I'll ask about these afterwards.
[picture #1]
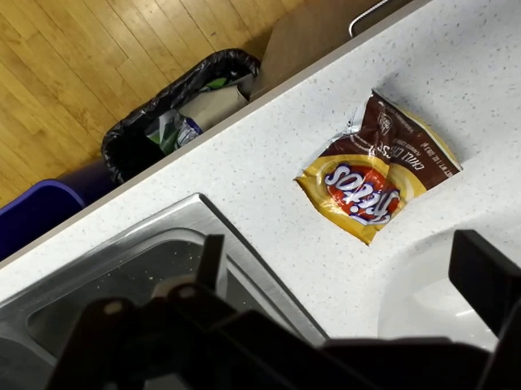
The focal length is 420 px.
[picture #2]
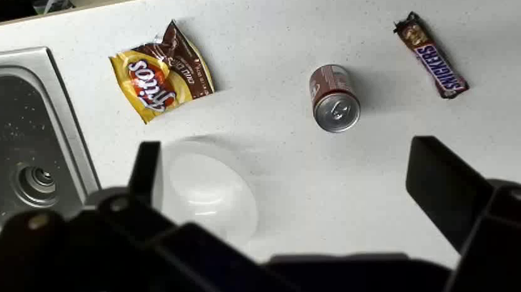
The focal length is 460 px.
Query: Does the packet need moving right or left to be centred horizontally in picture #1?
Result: left
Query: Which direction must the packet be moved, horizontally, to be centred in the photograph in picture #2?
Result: right
